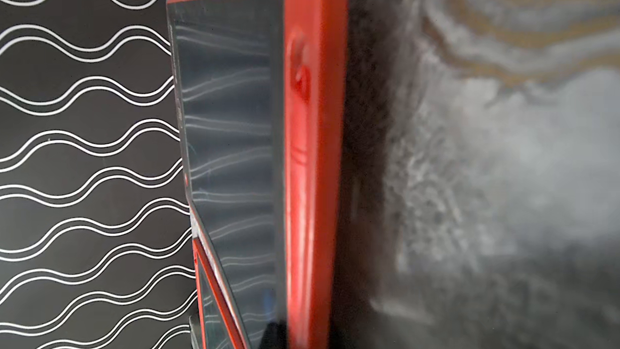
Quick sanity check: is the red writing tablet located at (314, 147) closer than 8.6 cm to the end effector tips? Yes
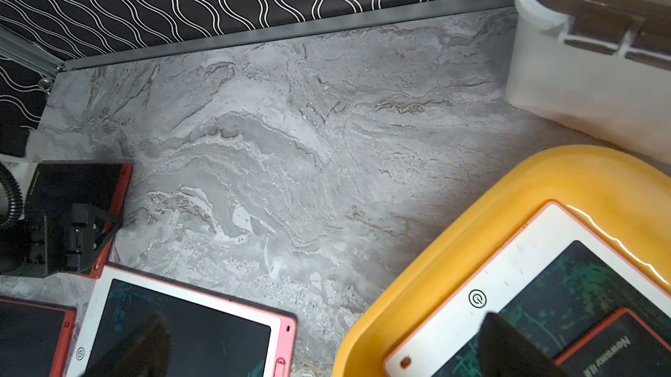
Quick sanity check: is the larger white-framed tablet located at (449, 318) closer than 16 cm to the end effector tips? No
